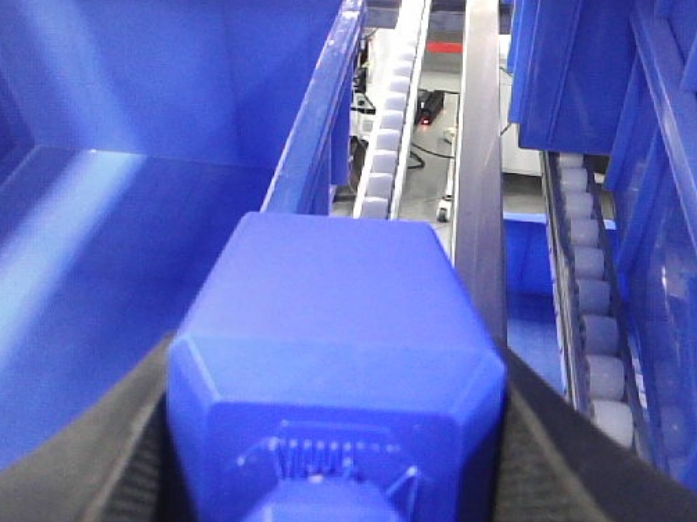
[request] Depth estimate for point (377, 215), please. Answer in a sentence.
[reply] The estimated depth of point (377, 215) from the camera is 57.4 centimetres.
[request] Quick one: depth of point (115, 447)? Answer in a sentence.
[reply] The camera is separated from point (115, 447) by 8.0 centimetres.
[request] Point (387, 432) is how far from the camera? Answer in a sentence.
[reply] Point (387, 432) sits 8.2 centimetres from the camera.
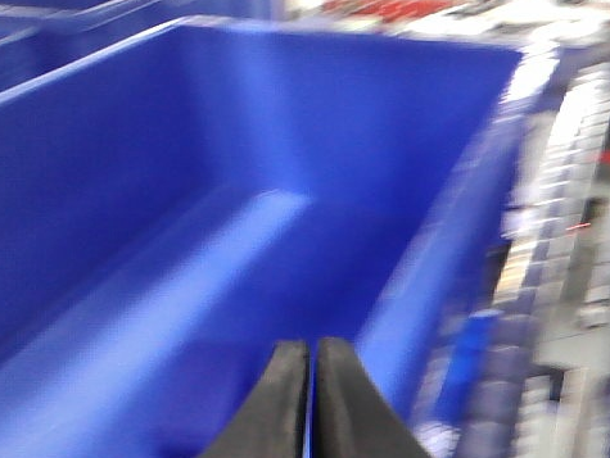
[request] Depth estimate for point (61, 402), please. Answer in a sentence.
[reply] The estimated depth of point (61, 402) from the camera is 41.9 centimetres.
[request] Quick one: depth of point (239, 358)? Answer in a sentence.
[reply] The camera is separated from point (239, 358) by 38.3 centimetres.
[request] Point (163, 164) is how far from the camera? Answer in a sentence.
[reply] Point (163, 164) sits 59.6 centimetres from the camera.
